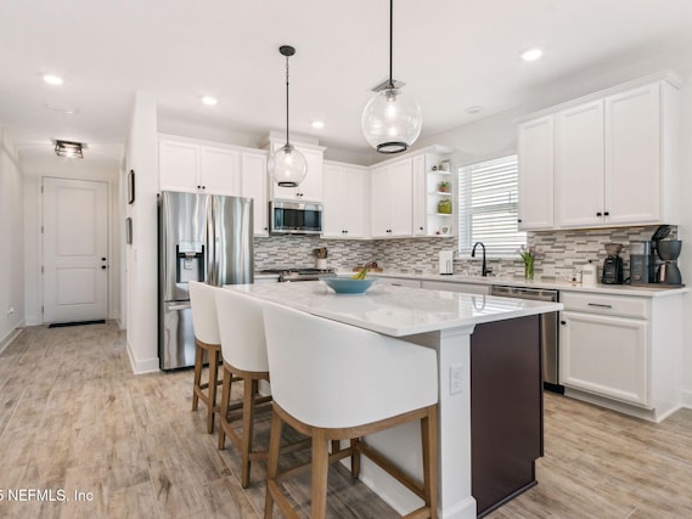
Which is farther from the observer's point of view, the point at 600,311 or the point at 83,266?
the point at 83,266

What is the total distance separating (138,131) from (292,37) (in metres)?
1.90

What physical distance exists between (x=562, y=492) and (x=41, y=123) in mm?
5854

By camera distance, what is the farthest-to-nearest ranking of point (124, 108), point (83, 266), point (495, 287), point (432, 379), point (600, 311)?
point (83, 266)
point (124, 108)
point (495, 287)
point (600, 311)
point (432, 379)

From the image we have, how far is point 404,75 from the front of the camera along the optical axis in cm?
333

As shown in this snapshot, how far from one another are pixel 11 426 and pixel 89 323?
426cm

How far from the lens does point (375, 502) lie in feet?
5.65

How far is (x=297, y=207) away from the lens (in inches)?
188

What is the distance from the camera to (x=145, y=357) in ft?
12.1

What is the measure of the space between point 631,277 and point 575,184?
845 millimetres

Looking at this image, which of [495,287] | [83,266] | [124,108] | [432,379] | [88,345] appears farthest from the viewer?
[83,266]

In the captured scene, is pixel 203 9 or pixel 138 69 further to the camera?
pixel 138 69

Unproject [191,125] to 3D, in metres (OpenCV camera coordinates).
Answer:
(-1.82, -1.58, 4.54)

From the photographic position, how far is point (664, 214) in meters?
2.69

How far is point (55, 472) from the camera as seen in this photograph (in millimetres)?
1978

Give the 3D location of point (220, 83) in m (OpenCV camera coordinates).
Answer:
(-1.11, -1.57, 3.42)

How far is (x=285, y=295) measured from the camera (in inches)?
86.5

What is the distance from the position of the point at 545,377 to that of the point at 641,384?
0.68m

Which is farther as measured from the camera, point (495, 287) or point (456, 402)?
point (495, 287)

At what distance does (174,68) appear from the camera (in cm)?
315

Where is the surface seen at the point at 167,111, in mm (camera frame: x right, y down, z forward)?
(-1900, -1578, 4095)

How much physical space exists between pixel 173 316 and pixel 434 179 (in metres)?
3.29

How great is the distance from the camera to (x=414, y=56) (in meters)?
2.98
